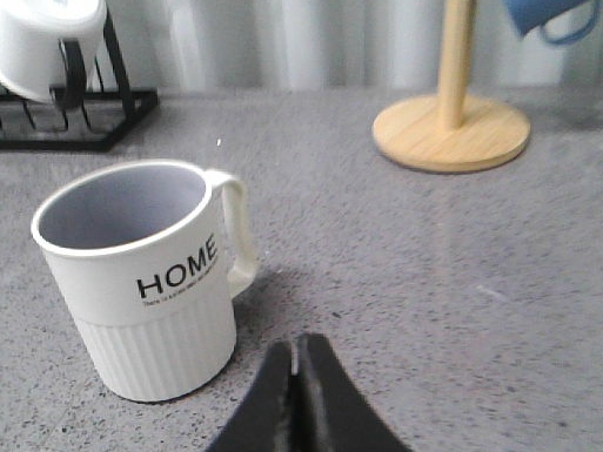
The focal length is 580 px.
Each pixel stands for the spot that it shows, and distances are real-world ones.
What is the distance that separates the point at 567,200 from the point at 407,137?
13.4 cm

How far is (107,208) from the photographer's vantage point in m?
0.298

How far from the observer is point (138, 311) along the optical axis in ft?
0.836

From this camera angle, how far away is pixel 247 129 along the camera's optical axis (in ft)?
1.860

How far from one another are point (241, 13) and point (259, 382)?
0.619 metres

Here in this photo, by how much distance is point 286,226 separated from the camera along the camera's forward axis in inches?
16.39

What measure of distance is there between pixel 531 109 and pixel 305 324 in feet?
1.126

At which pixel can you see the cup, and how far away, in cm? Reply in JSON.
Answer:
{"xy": [145, 280], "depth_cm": 24.7}

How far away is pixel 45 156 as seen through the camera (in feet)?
1.816

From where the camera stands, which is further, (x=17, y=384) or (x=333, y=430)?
(x=17, y=384)

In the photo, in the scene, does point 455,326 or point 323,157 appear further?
point 323,157

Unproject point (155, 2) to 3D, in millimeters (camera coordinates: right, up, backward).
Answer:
(-167, 255, -661)

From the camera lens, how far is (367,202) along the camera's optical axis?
432 mm

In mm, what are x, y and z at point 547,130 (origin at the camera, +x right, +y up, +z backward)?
(210, 82, -504)

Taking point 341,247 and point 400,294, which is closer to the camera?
point 400,294

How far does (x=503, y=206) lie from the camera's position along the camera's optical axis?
413 mm

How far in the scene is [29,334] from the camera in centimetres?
34.1

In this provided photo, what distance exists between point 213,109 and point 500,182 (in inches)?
12.36
